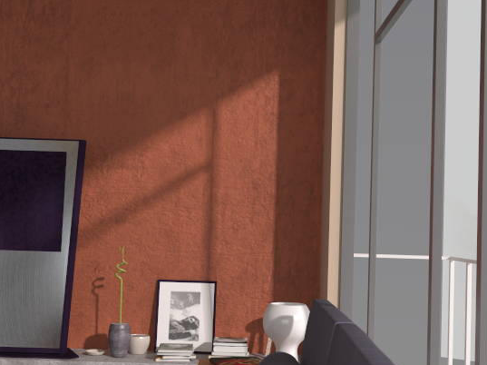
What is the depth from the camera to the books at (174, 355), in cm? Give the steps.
Edge pixels: (157, 354), (196, 357)
Real span across the view ≈ 28.5 cm
Apparent span = √((196 - 157)² + (357 - 354)²) = 39 px
Focal length ≈ 800 px
Distance = focal length · real span / apparent span = 800 · 28.5 / 39 = 584.6 cm
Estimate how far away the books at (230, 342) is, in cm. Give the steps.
Edge pixels: (213, 341), (247, 342)
Real span across the view ≈ 25.3 cm
Apparent span = √((247 - 213)² + (342 - 341)²) = 34 px
Distance = focal length · real span / apparent span = 800 · 25.3 / 34 = 595.3 cm
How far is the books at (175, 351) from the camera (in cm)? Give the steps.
Edge pixels: (156, 350), (193, 351)
Real span across the view ≈ 26.7 cm
Apparent span = √((193 - 156)² + (351 - 350)²) = 37 px
Distance = focal length · real span / apparent span = 800 · 26.7 / 37 = 577.3 cm
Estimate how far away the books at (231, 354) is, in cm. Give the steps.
Edge pixels: (210, 354), (248, 354)
Real span across the view ≈ 27.6 cm
Apparent span = 248 - 210 = 38 px
Distance = focal length · real span / apparent span = 800 · 27.6 / 38 = 581.1 cm
